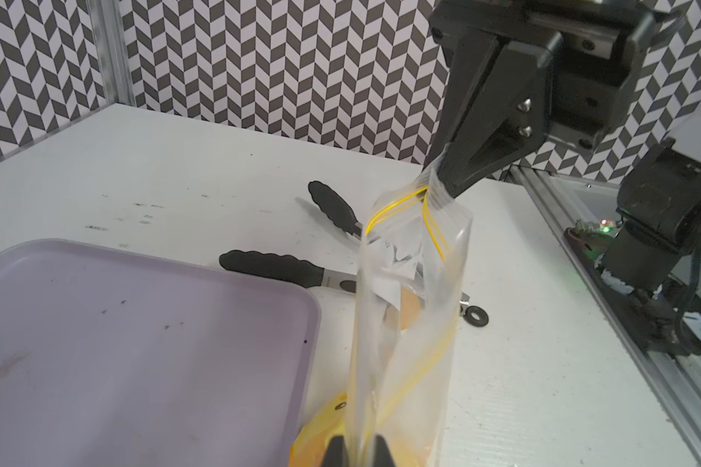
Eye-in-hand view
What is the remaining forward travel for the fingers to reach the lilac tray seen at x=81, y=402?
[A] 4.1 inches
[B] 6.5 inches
A
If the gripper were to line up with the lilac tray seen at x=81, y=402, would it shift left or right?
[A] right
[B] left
B
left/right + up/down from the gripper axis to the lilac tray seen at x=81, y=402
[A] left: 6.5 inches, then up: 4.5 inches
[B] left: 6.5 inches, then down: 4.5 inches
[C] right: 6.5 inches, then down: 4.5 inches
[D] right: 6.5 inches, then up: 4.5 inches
B
